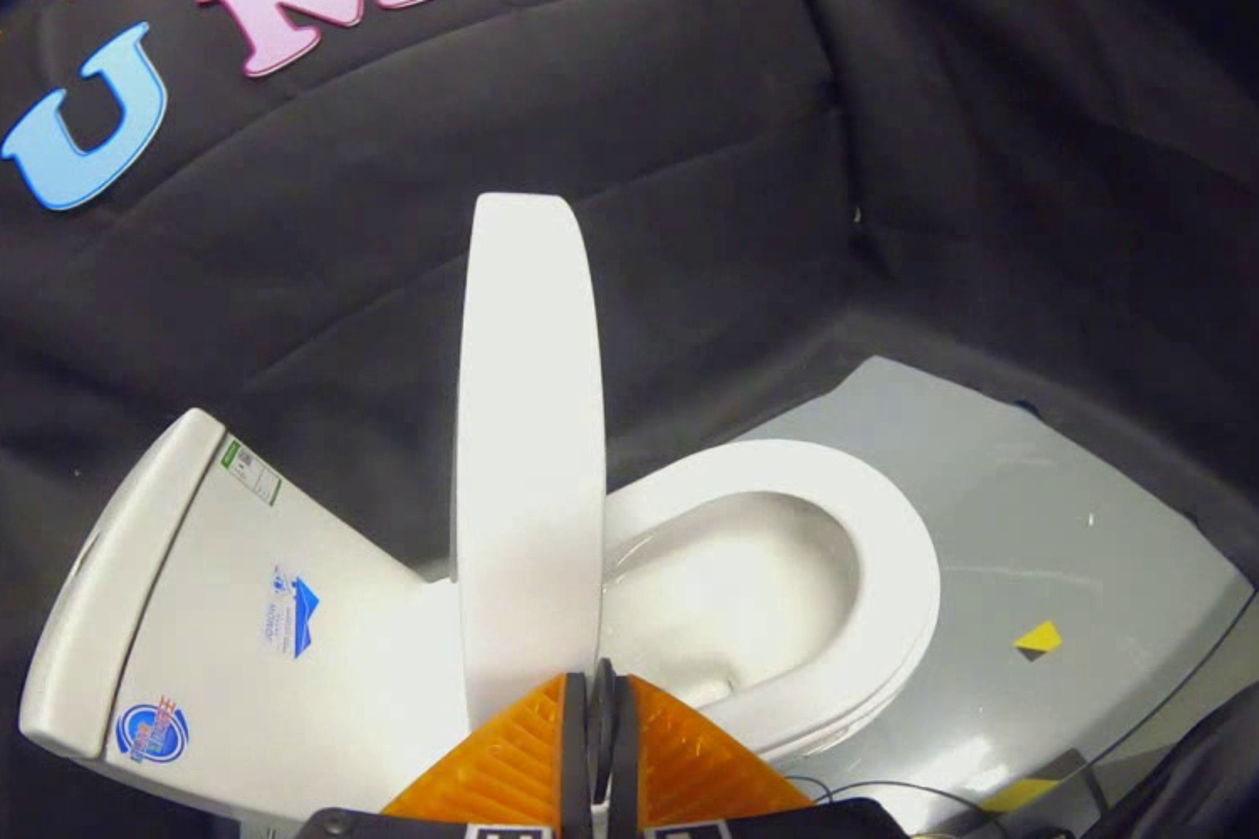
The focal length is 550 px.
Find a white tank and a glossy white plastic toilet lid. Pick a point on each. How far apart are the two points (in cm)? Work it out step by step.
White tank: pixel (210, 623), depth ~ 27.3 cm
Glossy white plastic toilet lid: pixel (527, 452), depth ~ 12.7 cm
Offset across the image ~ 25.9 cm
Depth offset = 27.3 - 12.7 = 14.6 cm
Straight-line distance = sqrt(offset across the image**2 + depth offset**2) = sqrt(25.9**2 + 14.6**2) = 29.7 cm
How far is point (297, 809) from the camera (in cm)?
23.6
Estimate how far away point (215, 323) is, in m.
0.653
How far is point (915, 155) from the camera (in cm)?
67.0
